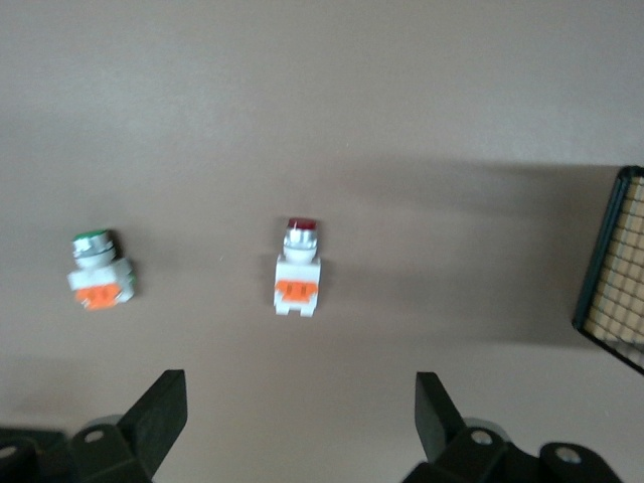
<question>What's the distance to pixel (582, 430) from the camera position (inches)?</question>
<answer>Depth: 16.3 in.</answer>
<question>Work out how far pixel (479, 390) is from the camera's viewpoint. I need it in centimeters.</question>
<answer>Somewhere near 39.6 cm.</answer>
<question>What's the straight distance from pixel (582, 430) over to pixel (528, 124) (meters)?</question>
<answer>0.328 m or so.</answer>
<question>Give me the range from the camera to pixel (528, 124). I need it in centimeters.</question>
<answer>Close to 33.0 cm.</answer>
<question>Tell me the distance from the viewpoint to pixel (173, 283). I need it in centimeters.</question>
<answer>Depth: 35.4 cm.</answer>
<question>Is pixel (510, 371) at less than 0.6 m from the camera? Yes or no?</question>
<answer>Yes</answer>
